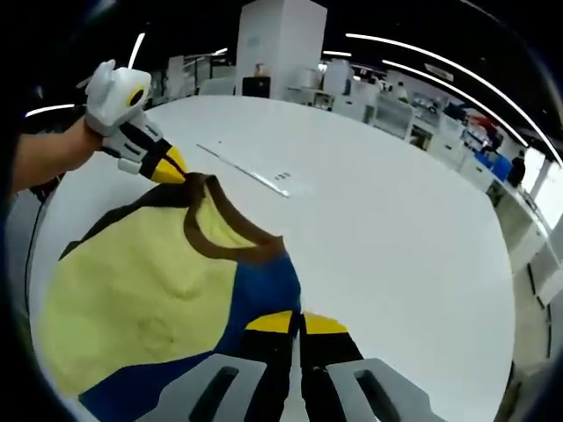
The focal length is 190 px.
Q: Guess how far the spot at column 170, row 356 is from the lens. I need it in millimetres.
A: The spot at column 170, row 356 sits about 91 millimetres away.
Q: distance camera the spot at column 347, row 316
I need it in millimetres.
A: Roughly 137 millimetres.
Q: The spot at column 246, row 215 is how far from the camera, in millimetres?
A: The depth is 208 millimetres.
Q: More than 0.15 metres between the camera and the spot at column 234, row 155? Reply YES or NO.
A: YES
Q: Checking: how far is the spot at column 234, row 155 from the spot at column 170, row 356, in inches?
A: Looks like 12.6 inches.
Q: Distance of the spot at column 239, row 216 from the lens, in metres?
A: Close to 0.199 metres.
